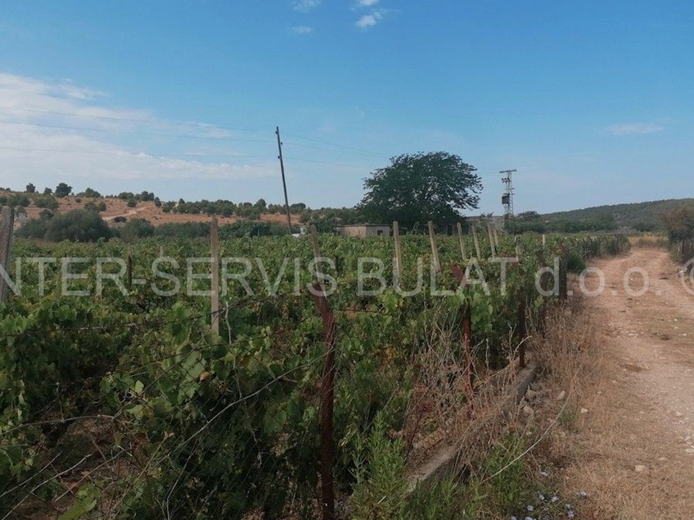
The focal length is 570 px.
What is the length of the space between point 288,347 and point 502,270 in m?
5.22

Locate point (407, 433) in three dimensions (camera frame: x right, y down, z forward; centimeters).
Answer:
(39, 114, 366)

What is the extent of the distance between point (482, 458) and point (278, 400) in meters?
1.81

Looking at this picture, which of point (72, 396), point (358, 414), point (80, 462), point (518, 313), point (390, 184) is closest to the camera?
point (80, 462)

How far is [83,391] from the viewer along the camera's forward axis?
14.2 feet

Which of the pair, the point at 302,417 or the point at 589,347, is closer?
the point at 302,417

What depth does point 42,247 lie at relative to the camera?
1877 cm

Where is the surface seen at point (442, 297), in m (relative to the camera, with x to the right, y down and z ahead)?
(0.96, 0.37, 5.62)

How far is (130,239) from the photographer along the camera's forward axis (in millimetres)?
28846

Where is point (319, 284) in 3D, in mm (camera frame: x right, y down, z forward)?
(-163, 147, 3351)

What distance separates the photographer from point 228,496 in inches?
97.3

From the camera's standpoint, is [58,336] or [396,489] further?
[58,336]

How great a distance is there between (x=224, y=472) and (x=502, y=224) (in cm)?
4358

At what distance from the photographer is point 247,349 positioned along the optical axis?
8.69 ft

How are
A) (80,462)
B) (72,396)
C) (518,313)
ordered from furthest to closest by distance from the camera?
(518,313) → (72,396) → (80,462)

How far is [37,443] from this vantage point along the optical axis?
3.94 metres

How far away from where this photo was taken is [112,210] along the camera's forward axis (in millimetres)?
51168

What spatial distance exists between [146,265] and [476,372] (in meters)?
7.94

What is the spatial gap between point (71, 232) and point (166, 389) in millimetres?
30607

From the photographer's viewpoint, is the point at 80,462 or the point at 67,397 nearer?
the point at 80,462

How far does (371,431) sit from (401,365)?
1516 millimetres

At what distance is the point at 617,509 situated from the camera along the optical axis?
3693 mm

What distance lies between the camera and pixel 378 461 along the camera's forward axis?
98.8 inches
